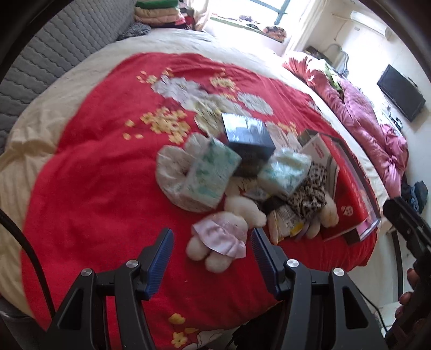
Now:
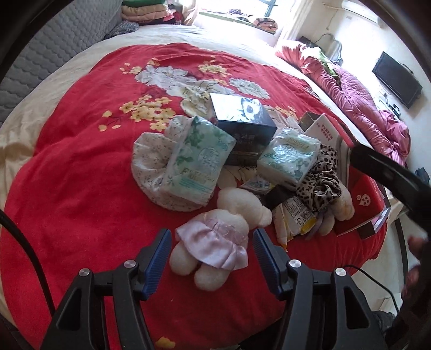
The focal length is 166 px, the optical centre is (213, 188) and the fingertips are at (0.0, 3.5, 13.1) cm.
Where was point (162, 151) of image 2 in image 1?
[181, 163]
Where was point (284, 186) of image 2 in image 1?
[278, 196]
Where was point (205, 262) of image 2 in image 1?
[215, 250]
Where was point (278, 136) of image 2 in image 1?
[276, 154]
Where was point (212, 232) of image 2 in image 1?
[221, 228]
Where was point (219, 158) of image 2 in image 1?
[228, 172]
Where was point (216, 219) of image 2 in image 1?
[224, 218]
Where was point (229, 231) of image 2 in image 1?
[233, 228]
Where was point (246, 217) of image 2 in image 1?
[246, 219]
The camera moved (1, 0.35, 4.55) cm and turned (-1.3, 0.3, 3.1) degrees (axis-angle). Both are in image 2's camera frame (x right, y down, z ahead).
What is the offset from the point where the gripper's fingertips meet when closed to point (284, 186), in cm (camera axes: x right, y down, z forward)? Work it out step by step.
In image 1: (278, 196)
Lens distortion: small
With the camera's turn undone = (278, 196) rotated by (1.3, -0.3, -3.1) degrees = (277, 189)
Shift in x = 277 - 284 = -7 px, too small to triangulate
Estimated depth: about 16.9 cm
Right of the camera: about 7.7 cm
Down from the camera: about -0.2 cm
Offset = (right, down, depth) - fingertips = (7.7, -0.2, 16.9) - (0.0, 3.5, 13.1) = (7.7, -3.7, 3.8) cm
Between the fingers? no
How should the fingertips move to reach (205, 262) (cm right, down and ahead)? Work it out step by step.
In image 1: (215, 250)
Lens distortion: too large to triangulate
Estimated depth: about 11.4 cm
Right of the camera: about -0.6 cm
Down from the camera: about 5.5 cm
Offset = (right, down, depth) - fingertips = (-0.6, 5.5, 11.4) - (0.0, 3.5, 13.1) = (-0.6, 2.0, -1.7) cm
Between the fingers? maybe
